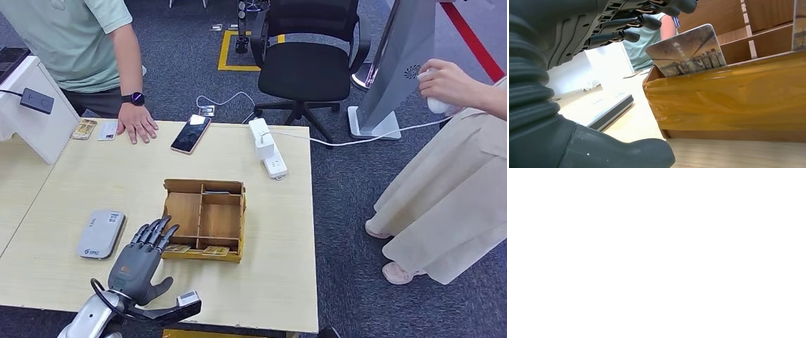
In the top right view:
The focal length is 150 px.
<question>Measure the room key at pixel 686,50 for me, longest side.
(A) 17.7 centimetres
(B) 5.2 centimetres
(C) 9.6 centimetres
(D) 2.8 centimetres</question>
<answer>B</answer>
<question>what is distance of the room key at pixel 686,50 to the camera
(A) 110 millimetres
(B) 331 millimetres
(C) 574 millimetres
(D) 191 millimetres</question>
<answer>A</answer>
